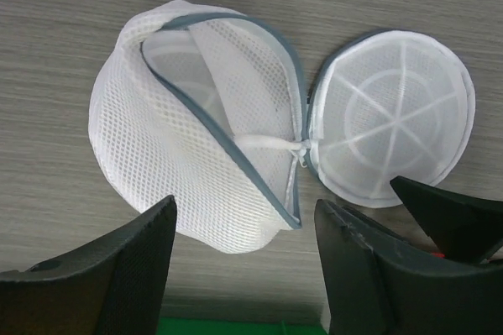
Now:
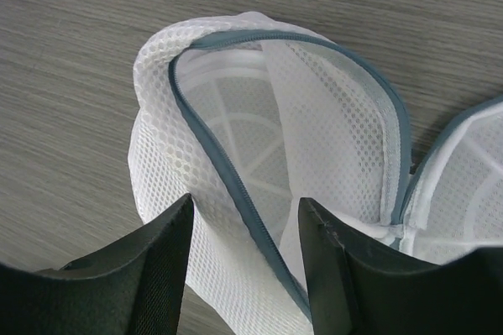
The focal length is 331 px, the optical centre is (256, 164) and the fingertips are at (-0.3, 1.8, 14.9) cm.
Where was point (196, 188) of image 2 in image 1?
[186, 137]
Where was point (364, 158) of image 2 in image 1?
[277, 98]
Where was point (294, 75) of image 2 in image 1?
[217, 45]
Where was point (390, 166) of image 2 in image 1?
[294, 100]
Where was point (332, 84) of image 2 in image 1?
[245, 48]
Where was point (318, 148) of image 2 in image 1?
[245, 95]
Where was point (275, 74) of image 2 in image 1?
[203, 46]
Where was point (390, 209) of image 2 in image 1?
[299, 130]
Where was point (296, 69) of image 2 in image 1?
[218, 40]
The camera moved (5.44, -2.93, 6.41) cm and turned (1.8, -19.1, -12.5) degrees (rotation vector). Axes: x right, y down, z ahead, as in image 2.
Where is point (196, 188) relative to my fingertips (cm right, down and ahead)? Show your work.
Match in image 1: (186, 137)
Lens distortion: small
Corrected for the turn = (186, 137) rotated by (-1.8, 19.1, 12.5) degrees = (303, 145)
Shift in x = 303 - 196 = 107 px
Pixels from centre = 303 - 256 = 47 px
Depth = (focal length × move right - pixels from centre × move ahead) / shift = (331 × 5.44 - 47 × 6.41) / 107 = (1800.64 - 301.27) / 107 = 1499.37 / 107 = 14.0 cm
Right of the camera = (x - centre x) × depth / focal length = (196 - 256) × 14.0 / 331 = -2.5 cm
Down from the camera = (y - centre y) × depth / focal length = (188 - 164) × 14.0 / 331 = 1.0 cm
Offset = (right, down, depth) - fingertips = (-2.5, 1.0, 14.0) - (-0.3, 1.8, 14.9) = (-2.2, -0.8, -0.9) cm
Between the fingers? maybe
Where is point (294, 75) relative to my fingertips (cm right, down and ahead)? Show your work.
Match in image 1: (217, 45)
Lens distortion: small
Corrected for the turn = (217, 45) rotated by (-1.8, 19.1, 12.5) degrees = (354, 60)
Shift in x = 354 - 294 = 60 px
Pixels from centre = 354 - 256 = 98 px
Depth = (focal length × move right - pixels from centre × move ahead) / shift = (331 × 5.44 - 98 × 6.41) / 60 = (1800.64 - 628.18) / 60 = 1172.46 / 60 = 19.5 cm
Right of the camera = (x - centre x) × depth / focal length = (294 - 256) × 19.5 / 331 = 2.2 cm
Down from the camera = (y - centre y) × depth / focal length = (75 - 164) × 19.5 / 331 = -5.2 cm
Offset = (right, down, depth) - fingertips = (2.2, -5.2, 19.5) - (-0.3, 1.8, 14.9) = (2.5, -7.0, 4.6) cm
Between the fingers? no
